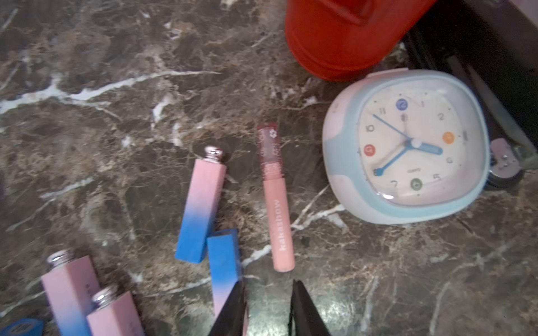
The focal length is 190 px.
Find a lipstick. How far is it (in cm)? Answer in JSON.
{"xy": [268, 130], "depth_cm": 15.0}
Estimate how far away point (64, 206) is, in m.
0.159
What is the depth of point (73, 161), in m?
0.161
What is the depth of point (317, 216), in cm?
15.4
